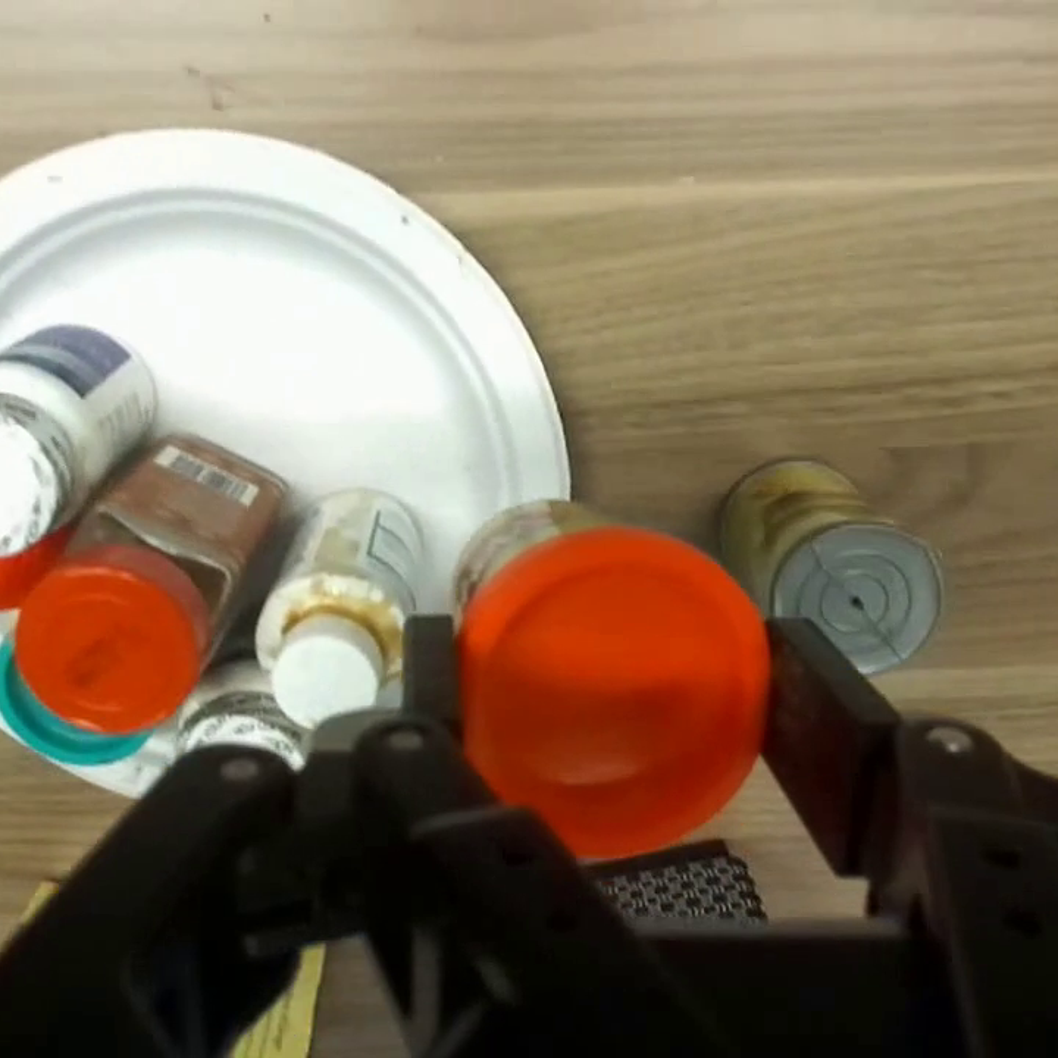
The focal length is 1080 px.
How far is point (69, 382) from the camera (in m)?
0.284
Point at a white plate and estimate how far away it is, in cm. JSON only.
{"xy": [316, 318], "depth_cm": 32.7}
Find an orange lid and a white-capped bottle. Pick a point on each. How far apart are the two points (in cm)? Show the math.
Orange lid: at (610, 634), depth: about 15.7 cm
White-capped bottle: at (22, 435), depth: about 25.8 cm
Difference across the image: about 12.9 cm
Depth difference = 25.8 - 15.7 = 10.1 cm
Straight-line distance = sqrt(difference across the image^2 + depth difference^2) = sqrt(12.9^2 + 10.1^2) = 16.4 cm
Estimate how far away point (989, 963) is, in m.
0.082
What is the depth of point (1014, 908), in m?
0.090
